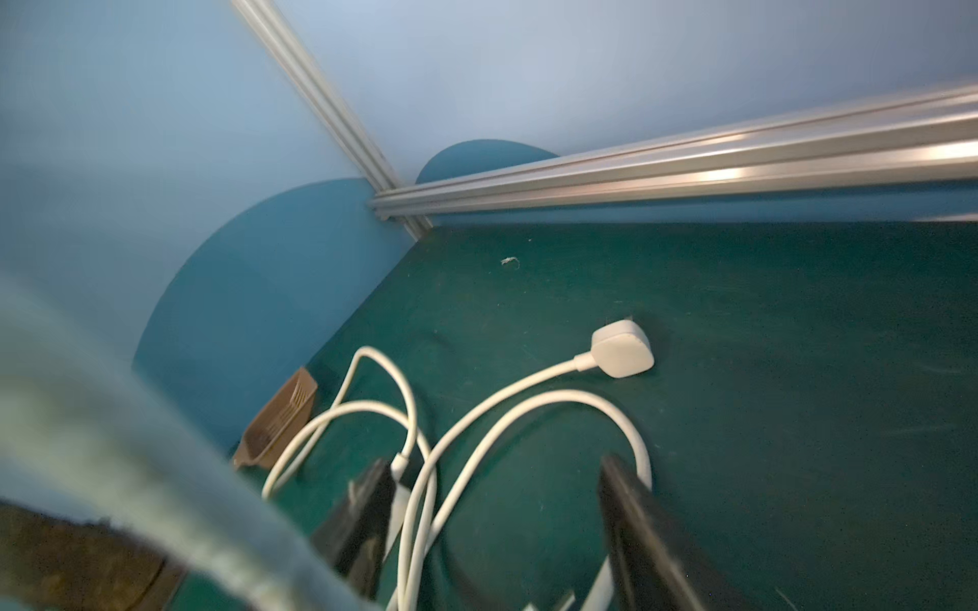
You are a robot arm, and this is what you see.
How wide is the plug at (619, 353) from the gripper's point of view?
3.6 centimeters.
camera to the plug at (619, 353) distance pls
23.1 centimeters.
